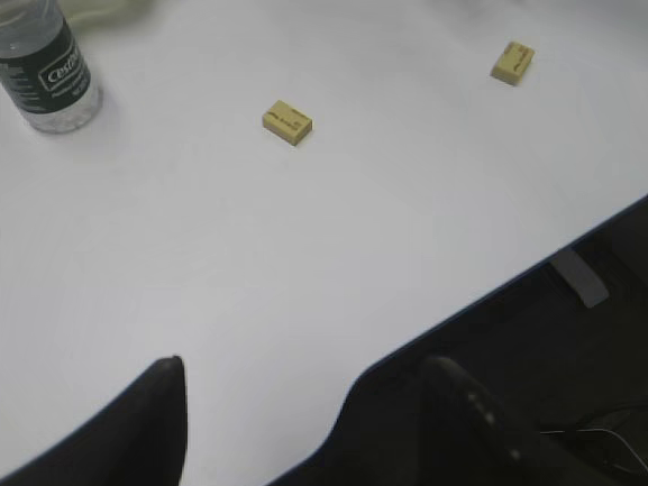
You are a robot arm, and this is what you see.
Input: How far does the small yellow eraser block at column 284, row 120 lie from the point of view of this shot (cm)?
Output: 40.1
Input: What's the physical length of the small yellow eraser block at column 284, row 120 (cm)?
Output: 3.3
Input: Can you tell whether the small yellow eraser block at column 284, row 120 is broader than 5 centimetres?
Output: nope
